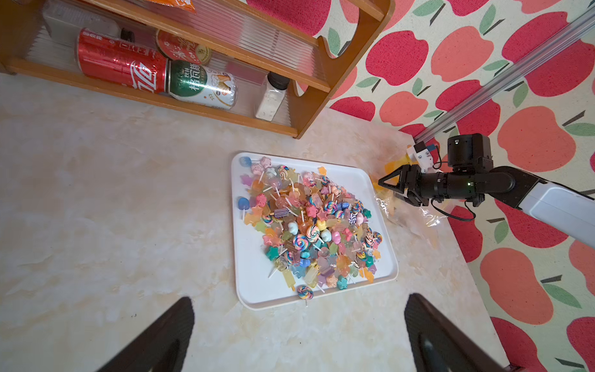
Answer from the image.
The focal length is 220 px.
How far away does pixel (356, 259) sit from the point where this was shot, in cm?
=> Maybe 45.2 cm.
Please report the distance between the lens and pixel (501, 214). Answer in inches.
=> 26.3 in or so.
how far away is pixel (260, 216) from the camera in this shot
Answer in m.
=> I'd estimate 0.400 m.
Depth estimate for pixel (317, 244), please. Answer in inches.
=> About 16.0 in.
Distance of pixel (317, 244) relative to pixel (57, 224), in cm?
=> Straight line: 37.0 cm.
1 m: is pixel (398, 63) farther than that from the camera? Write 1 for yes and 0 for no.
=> 0
